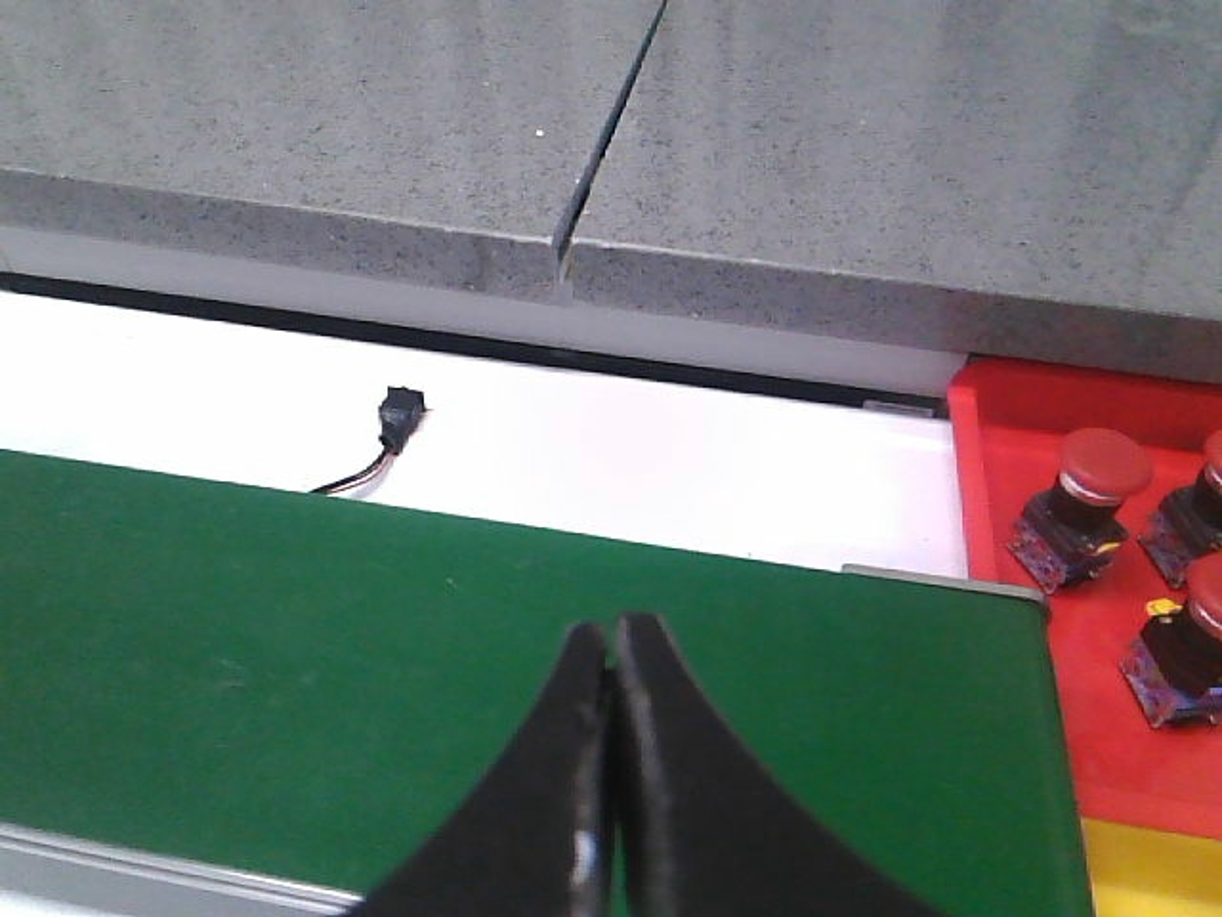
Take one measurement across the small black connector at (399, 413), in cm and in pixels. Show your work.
True span ≈ 3.4 cm
Opposite edges: (384, 444), (411, 391)
Span in pixels = √((411 − 384)² + (444 − 391)²) = 59 px
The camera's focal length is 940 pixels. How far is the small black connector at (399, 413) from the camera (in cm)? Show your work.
Distance = focal length × true span ÷ span in pixels = 940 × 3.4 ÷ 59 = 54.2 cm
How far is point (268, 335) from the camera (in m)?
0.576
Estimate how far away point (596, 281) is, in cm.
49.8
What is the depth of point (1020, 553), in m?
0.449
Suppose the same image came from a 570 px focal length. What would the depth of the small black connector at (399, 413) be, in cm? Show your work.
Distance = focal length × true span ÷ span in pixels = 570 × 3.4 ÷ 59 = 32.8 cm
